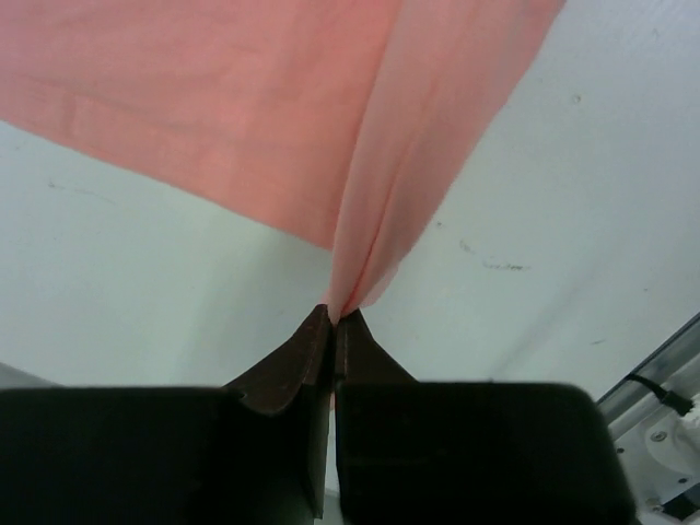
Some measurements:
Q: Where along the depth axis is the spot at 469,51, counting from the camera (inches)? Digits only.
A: 7.9
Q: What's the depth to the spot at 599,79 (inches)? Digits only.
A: 8.0
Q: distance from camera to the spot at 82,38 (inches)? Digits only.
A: 8.5
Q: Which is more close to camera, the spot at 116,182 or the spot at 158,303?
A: spot at 116,182
